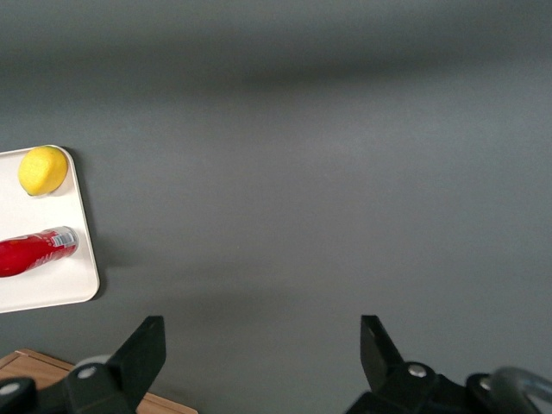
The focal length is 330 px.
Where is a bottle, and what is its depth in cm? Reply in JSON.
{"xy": [23, 254], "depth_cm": 45.0}
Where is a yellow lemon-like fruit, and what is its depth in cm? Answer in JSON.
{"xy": [43, 168], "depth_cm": 50.0}
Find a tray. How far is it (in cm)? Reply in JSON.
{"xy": [65, 280], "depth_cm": 56.5}
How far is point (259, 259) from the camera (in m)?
0.551
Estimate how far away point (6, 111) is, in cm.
53.8
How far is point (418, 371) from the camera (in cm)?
9.3
